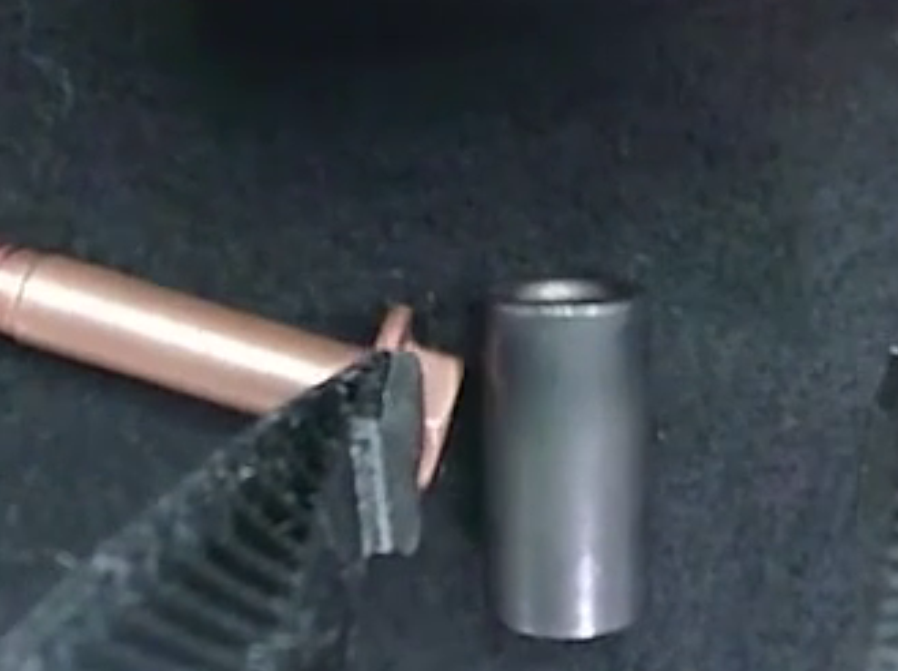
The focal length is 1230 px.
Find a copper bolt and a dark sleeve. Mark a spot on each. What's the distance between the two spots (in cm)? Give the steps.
Copper bolt: pixel (85, 323), depth ≈ 12.7 cm
Dark sleeve: pixel (563, 489), depth ≈ 12.8 cm
Offset across the image ≈ 5.2 cm
Depth offset = 12.8 - 12.7 = 0.1 cm
Total distance = √(offset across the image² + depth offset²) = √(5.2² + 0.1²) = 5.2 cm
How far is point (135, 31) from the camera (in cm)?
12.7
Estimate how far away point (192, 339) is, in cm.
12.8
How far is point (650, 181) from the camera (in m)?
0.13
